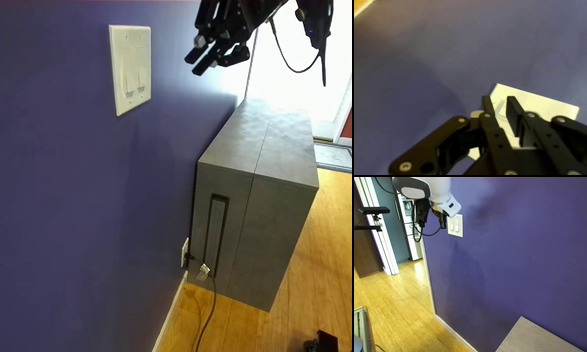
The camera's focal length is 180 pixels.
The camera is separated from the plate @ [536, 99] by 10 inches.
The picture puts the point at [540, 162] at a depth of 3 inches.
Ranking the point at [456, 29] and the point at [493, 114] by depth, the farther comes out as the point at [456, 29].
